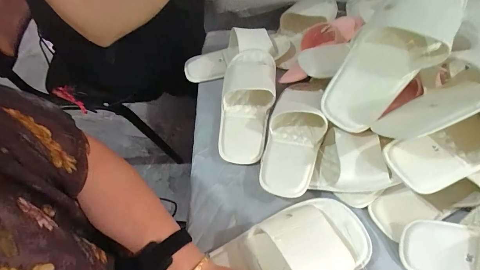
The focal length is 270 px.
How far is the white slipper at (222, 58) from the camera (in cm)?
60.1
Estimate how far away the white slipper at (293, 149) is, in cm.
46.3
